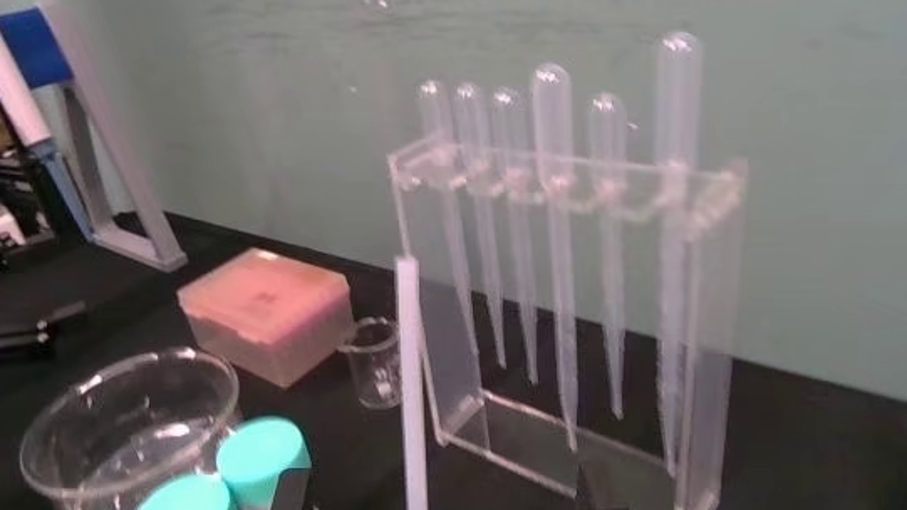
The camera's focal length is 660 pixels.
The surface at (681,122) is 21 cm above the table.
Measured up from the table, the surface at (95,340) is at 0 cm.
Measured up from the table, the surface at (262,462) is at 12 cm.
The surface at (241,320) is 5 cm above the table.
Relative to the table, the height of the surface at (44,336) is 11 cm.
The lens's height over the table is 30 cm.
